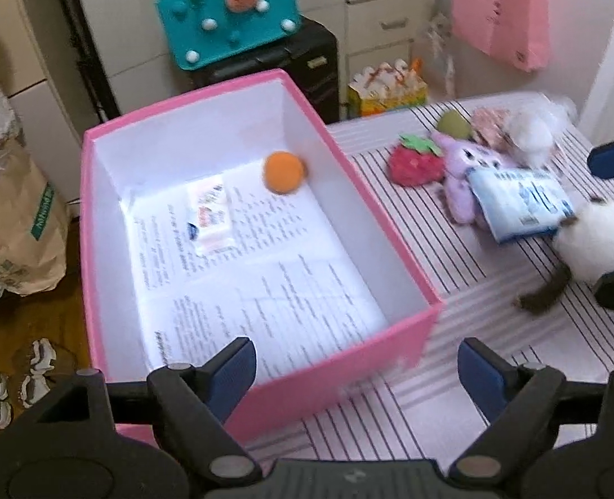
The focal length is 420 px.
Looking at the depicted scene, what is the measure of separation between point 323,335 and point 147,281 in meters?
0.172

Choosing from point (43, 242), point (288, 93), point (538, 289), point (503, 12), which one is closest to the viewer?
point (538, 289)

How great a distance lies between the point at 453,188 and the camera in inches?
15.26

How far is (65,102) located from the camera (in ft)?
3.364

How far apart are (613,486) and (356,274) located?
32.4cm

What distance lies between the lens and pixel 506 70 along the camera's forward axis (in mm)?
1019

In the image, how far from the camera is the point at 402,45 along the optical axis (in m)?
1.272

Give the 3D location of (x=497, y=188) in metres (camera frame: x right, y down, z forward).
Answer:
(0.177, -0.058, 0.362)

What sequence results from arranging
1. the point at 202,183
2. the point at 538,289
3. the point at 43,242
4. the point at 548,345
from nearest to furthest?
the point at 548,345, the point at 538,289, the point at 202,183, the point at 43,242

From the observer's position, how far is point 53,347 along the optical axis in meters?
1.019

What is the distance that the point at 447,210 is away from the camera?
1.333 ft

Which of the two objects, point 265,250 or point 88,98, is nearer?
point 265,250

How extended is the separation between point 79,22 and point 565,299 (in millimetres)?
1135

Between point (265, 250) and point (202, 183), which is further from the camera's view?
point (202, 183)

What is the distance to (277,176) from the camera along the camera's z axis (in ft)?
1.349

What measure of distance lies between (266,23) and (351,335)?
0.771 m

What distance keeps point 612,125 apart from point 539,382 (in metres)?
1.174

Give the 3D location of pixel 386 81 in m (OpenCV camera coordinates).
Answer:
(0.251, -0.550, 1.279)

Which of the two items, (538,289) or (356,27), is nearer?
(538,289)

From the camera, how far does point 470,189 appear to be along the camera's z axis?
1.247ft

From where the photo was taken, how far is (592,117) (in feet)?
2.788

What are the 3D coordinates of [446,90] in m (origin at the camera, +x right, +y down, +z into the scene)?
(0.453, -0.527, 1.264)

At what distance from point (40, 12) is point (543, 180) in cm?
122.4
